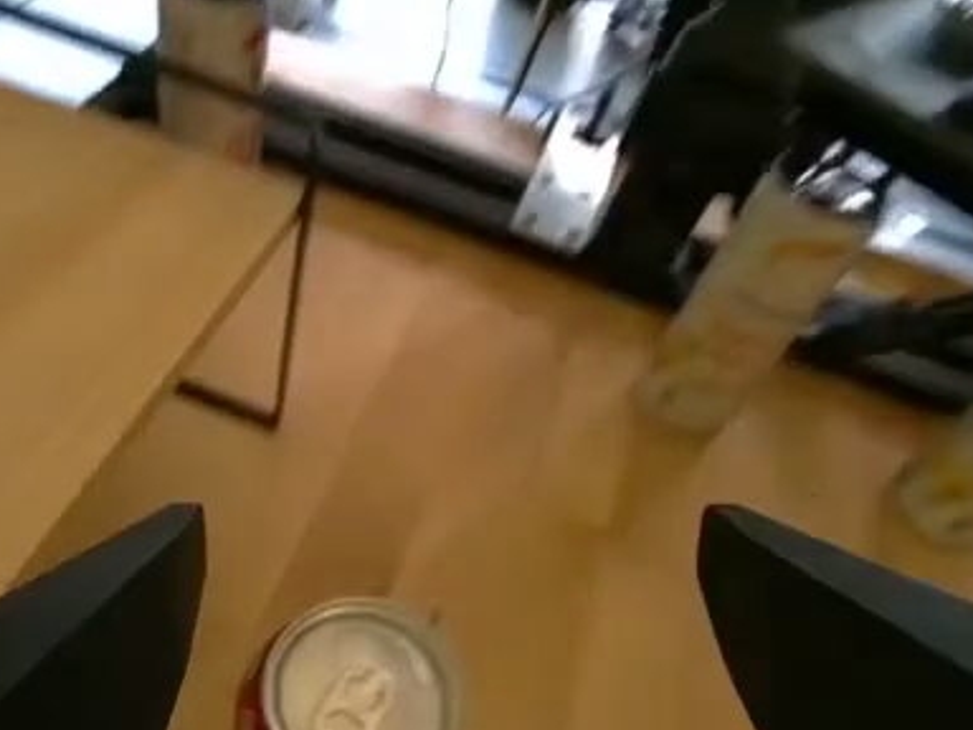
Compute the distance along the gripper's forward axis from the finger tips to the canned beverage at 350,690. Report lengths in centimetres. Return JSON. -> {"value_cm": 8.0}
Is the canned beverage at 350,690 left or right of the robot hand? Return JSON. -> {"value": "left"}
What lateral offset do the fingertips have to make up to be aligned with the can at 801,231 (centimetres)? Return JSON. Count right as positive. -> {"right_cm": 18.4}
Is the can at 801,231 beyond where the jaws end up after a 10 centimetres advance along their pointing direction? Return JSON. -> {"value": true}
